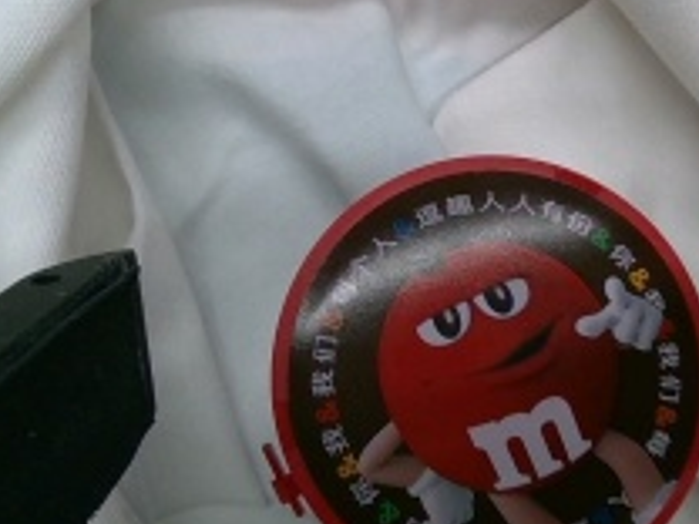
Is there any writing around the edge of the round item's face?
Yes, there is.

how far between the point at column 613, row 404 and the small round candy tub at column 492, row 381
Straight-line distance, the point at column 613, row 404 to the small round candy tub at column 492, row 381: 0.7 in.

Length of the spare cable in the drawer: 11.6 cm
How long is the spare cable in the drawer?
11.6 cm

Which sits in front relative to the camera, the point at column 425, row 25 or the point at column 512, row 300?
Comparing how far the point at column 425, row 25 and the point at column 512, row 300 are from the camera, the nearer is the point at column 512, row 300.

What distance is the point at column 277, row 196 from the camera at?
From the look of it, the point at column 277, row 196 is 7.4 in from the camera.

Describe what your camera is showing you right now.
A round, red-rimmed item with a red cartoon candy character on its dark face lies on pale, folded fabric. The character has a white letter m on its body and is ringed by Chinese characters and colourful ampersands. A dark, blocky part, probably one of your gripper's fingers, comes in from the left.

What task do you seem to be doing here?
Possibly reaching for the round red-rimmed item

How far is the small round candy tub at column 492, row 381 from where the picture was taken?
The range from the camera to the small round candy tub at column 492, row 381 is 4.0 in.

